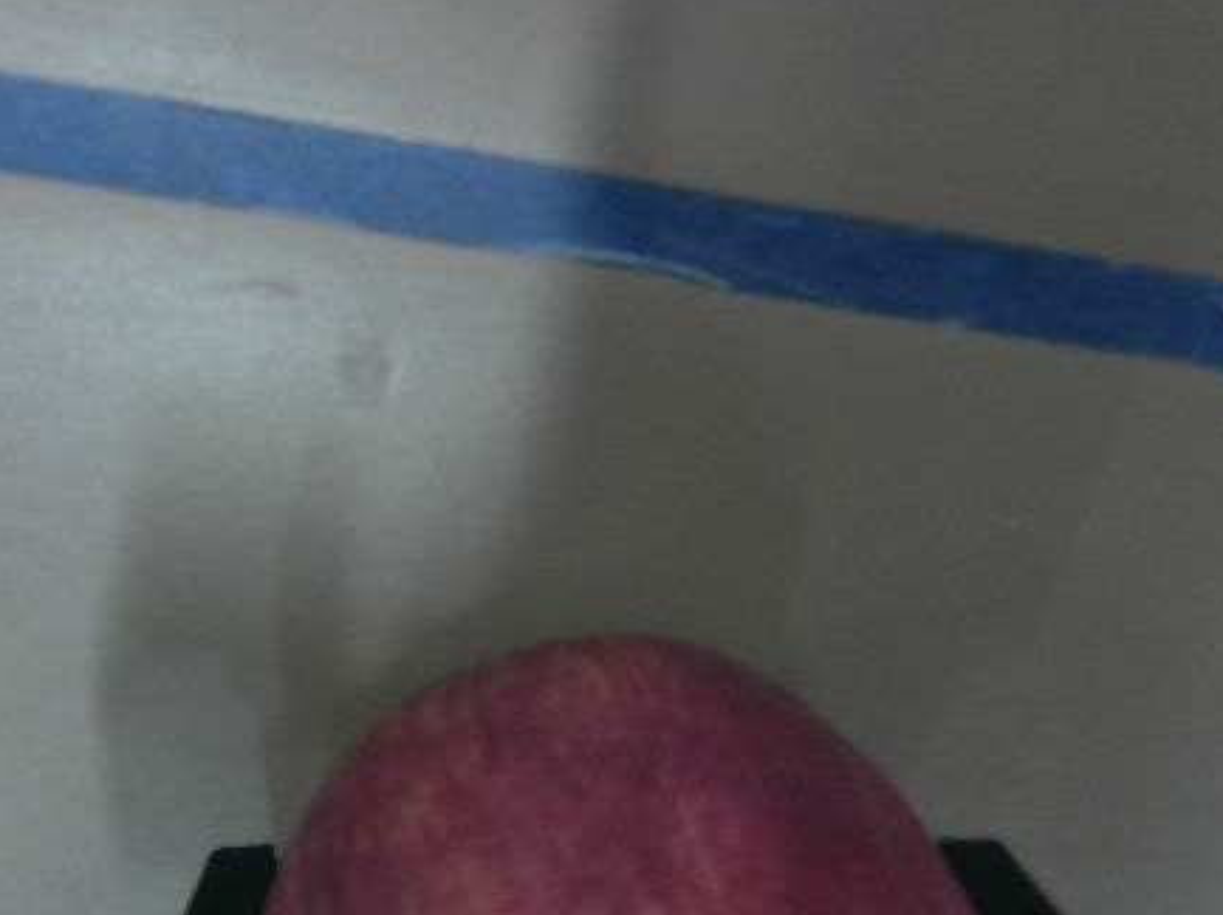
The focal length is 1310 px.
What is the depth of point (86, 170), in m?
0.134
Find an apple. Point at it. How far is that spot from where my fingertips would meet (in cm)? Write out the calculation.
Where the fingertips would meet: pixel (600, 892), depth ≈ 16.0 cm
Apple: pixel (600, 868), depth ≈ 11.9 cm
Ahead = object depth - fingertip depth = 11.9 - 16.0 = -4.1 cm
Right of the fingertips ≈ -0.3 cm
Down from the fingertips ≈ -1.7 cm
Distance = sqrt(ahead^2 + right^2 + down^2) = sqrt((-4.1)^2 + (-0.3)^2 + (-1.7)^2) = 4.4 cm
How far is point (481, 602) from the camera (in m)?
0.149
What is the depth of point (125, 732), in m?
0.151
